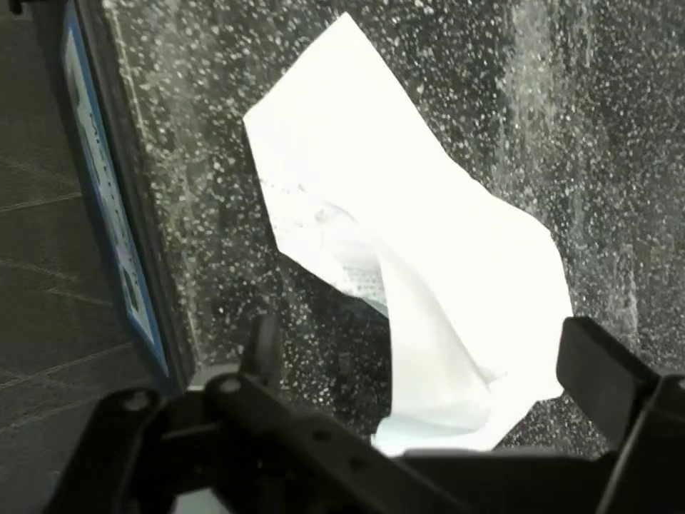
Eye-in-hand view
**Point to the crumpled paper, then give the depth in centimetres.**
(434, 213), 25.4 cm

